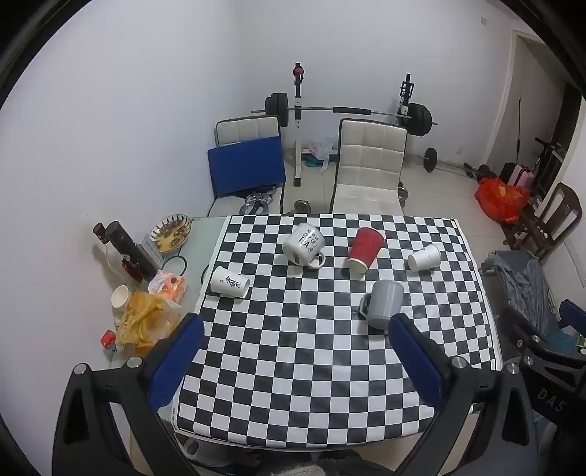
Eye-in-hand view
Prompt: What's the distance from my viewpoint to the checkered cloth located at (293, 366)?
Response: Estimated at 0.421 meters.

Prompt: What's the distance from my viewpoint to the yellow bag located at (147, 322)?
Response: Estimated at 0.381 meters.

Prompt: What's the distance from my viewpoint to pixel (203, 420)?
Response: Estimated at 0.341 meters.

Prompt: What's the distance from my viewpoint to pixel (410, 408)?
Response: Estimated at 0.332 meters.

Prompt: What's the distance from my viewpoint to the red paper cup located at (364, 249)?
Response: Estimated at 0.534 meters.

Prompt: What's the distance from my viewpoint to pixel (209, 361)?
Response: Estimated at 0.434 meters.

